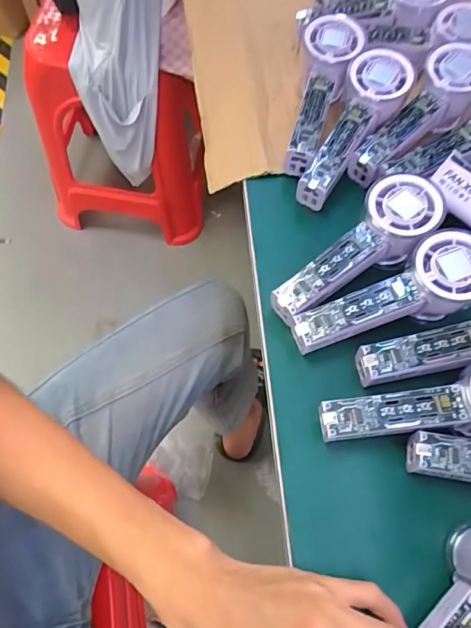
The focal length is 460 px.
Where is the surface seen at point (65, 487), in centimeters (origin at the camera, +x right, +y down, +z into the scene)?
(-11.0, 11.1, 28.8)

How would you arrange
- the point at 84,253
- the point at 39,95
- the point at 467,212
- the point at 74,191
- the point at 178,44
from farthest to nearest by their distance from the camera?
the point at 84,253 → the point at 74,191 → the point at 39,95 → the point at 178,44 → the point at 467,212

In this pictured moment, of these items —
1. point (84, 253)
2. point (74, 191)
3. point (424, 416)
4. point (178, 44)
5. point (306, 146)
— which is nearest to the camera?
point (424, 416)

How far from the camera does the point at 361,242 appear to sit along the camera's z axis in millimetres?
356

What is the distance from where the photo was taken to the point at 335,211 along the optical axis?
44.5 cm

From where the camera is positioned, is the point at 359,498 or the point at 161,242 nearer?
the point at 359,498

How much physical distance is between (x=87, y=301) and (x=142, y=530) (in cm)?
115.4

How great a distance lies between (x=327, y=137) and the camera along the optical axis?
0.409m

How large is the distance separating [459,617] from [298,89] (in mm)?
453

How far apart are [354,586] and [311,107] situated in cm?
38.2

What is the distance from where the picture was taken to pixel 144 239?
1.320 metres

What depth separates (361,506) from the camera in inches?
13.14

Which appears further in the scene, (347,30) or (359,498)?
(347,30)

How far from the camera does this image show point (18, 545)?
1.357 feet

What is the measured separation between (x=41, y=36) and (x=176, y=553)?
1.064 metres

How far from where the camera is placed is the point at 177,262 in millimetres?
1321

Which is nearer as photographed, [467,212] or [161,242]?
[467,212]

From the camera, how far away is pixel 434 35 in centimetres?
45.1

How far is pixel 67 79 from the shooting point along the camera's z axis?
94.3cm

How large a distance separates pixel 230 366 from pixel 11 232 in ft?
3.393

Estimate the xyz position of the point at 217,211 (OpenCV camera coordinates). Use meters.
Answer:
(-0.053, -0.289, 1.306)

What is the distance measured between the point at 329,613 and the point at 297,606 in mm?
17

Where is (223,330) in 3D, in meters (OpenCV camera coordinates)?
(-0.016, 0.022, 0.601)
